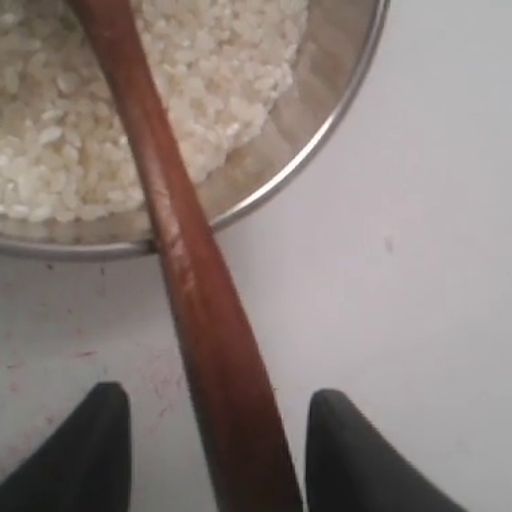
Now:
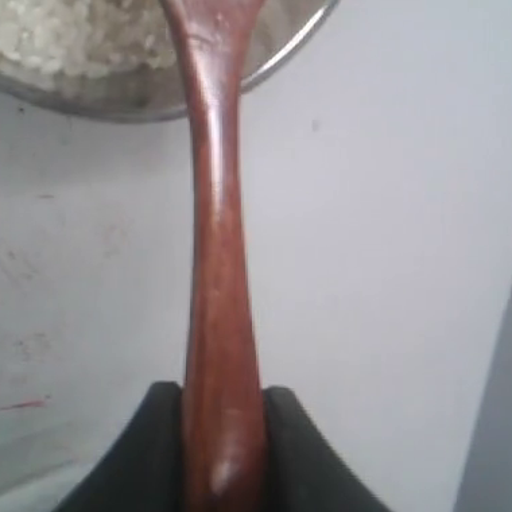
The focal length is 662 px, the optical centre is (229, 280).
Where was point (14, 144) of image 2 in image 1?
[45, 303]
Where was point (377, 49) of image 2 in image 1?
[447, 152]
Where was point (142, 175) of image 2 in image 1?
hidden
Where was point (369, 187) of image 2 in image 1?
[468, 300]
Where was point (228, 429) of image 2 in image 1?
moved
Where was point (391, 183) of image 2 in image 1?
[495, 293]
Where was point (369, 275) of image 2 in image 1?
[489, 401]
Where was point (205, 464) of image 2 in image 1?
moved
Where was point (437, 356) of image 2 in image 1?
out of view
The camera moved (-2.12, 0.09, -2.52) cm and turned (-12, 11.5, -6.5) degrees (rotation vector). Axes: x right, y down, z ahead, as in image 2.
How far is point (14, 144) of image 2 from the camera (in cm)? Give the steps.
In image 1: (45, 303)
Lens distortion: small
Corrected for the turn = (45, 303) rotated by (12, -11.5, 6.5) degrees = (-107, 128)
Shift in x = -107 − 14 = -121 px
Pixels from centre = -107 − 229 = -336 px
Depth = (focal length × move right − pixels from centre × move ahead) / shift = (662 × (-2.12) − (-336) × (-2.52)) / (-121) = (-1403.44 − 846.72) / (-121) = -2250.16 / (-121) = 18.6 cm
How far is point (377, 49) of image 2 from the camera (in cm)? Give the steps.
In image 1: (447, 152)
Lens distortion: small
Corrected for the turn = (447, 152) rotated by (12, -11.5, 6.5) degrees = (336, 29)
Shift in x = 336 − 377 = -41 px
Pixels from centre = 336 − 229 = 107 px
Depth = (focal length × move right − pixels from centre × move ahead) / shift = (662 × (-2.12) − 107 × (-2.52)) / (-41) = (-1403.44 − (-269.64)) / (-41) = -1133.8 / (-41) = 27.7 cm
